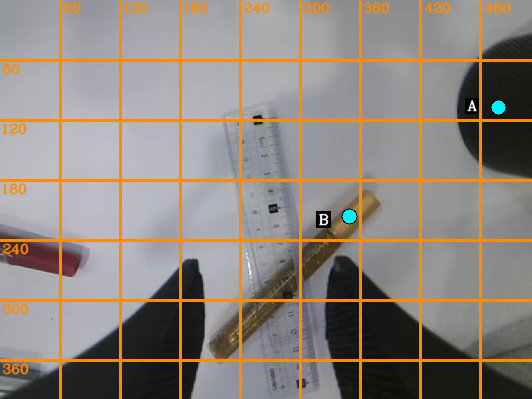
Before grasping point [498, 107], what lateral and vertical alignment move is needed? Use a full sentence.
The gripper is lined up with point [498, 107] once it moves 4.8 inches right and 0.8 inches up.
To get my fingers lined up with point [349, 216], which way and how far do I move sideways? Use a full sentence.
The horizontal offset in the image from the tool tip to point [349, 216] is 2.0 inches right.
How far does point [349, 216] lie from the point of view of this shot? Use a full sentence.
The distance from the camera to point [349, 216] is 9.2 inches.
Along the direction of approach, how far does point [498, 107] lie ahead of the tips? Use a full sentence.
The forward distance from the fingertips along the gripper's pointing direction to point [498, 107] is 4.1 inches.
